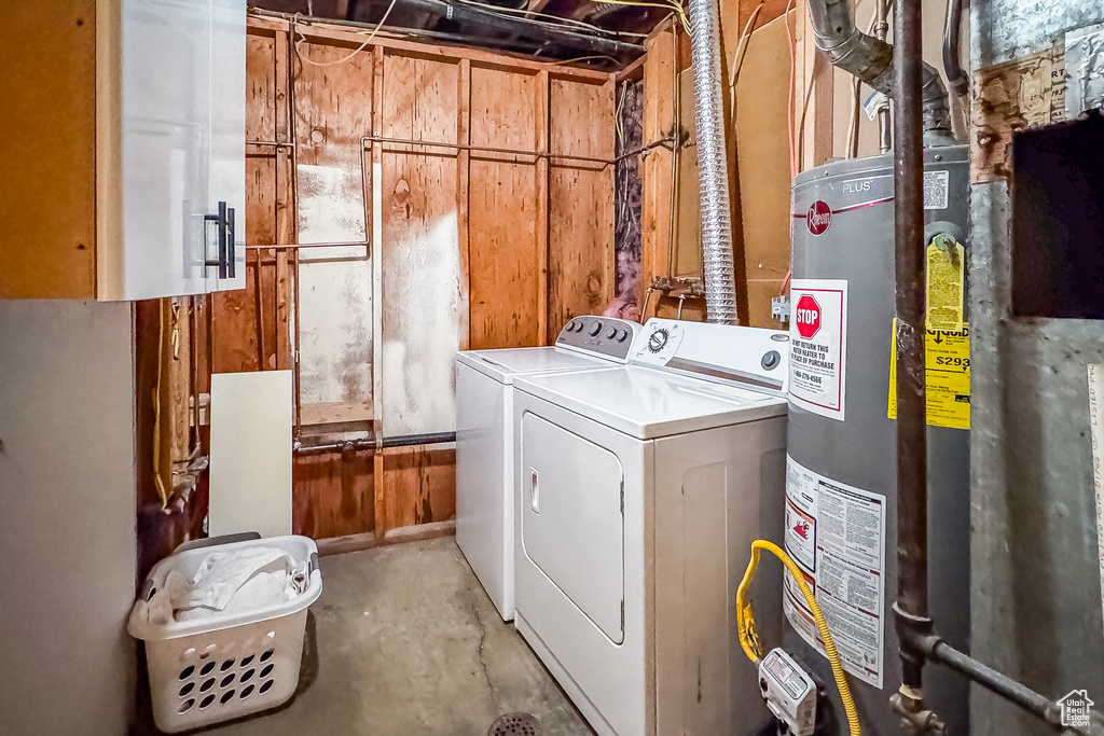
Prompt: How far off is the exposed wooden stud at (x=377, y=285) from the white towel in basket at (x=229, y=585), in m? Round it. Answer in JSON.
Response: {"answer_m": 1.4}

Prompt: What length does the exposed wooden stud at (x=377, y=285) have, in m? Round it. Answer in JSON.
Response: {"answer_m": 2.1}

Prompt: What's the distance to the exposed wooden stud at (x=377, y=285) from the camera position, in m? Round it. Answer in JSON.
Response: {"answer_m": 2.9}

